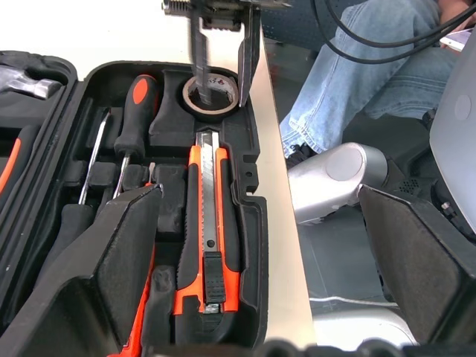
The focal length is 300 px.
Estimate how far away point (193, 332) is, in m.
0.154
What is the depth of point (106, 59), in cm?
29.4
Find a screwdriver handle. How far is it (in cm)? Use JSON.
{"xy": [141, 107], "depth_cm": 23.3}
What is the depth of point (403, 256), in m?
0.077
